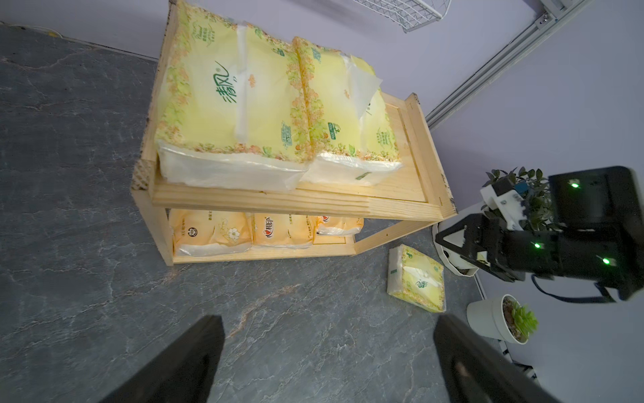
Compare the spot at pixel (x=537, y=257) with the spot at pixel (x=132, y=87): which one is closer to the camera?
spot at pixel (x=537, y=257)
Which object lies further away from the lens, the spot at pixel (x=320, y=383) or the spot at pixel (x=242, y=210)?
spot at pixel (x=320, y=383)
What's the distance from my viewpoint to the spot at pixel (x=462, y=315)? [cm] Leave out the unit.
53.6
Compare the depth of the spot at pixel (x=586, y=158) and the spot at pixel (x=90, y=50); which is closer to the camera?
spot at pixel (x=90, y=50)
